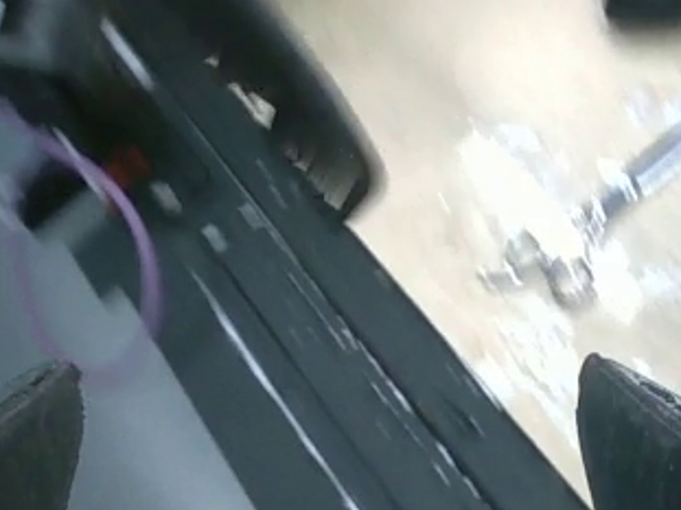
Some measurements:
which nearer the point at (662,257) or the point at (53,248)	point at (662,257)
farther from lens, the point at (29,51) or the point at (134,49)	point at (134,49)
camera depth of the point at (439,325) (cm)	51.8
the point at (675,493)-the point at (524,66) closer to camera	point at (675,493)
